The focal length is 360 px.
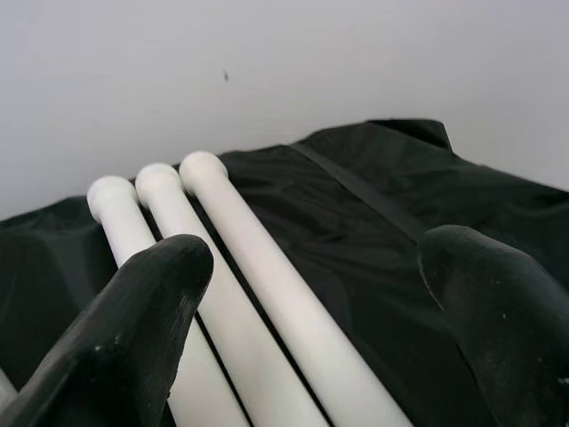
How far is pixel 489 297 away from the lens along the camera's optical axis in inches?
2.80

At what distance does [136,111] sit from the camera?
40.2 centimetres

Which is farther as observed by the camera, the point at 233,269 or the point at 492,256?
the point at 233,269

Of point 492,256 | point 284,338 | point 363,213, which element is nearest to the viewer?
point 492,256

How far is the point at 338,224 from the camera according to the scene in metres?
0.252

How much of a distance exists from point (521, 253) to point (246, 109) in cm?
38.9

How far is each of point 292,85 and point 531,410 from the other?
41.5 cm

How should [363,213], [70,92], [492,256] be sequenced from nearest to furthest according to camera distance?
[492,256] < [363,213] < [70,92]

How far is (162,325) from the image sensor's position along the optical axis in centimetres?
7.0

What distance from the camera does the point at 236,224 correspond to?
0.773ft

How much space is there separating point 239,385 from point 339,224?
0.412 ft

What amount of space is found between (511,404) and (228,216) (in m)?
0.195

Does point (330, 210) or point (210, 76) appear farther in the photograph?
point (210, 76)

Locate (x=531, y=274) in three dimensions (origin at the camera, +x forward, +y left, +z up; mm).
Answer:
(68, -46, -13)

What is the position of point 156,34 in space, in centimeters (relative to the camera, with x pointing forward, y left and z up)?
(37.7, 13.4, 18.2)

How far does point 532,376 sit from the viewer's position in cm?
6.0

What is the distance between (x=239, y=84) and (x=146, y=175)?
0.192 metres

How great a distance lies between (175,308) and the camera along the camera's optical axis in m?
0.077

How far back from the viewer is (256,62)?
1.358 feet

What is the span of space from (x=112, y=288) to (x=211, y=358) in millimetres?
121

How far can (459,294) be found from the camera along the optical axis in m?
0.082

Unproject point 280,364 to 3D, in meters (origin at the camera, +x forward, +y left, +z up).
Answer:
(0.172, 0.002, -0.074)

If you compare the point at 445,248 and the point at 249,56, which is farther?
the point at 249,56
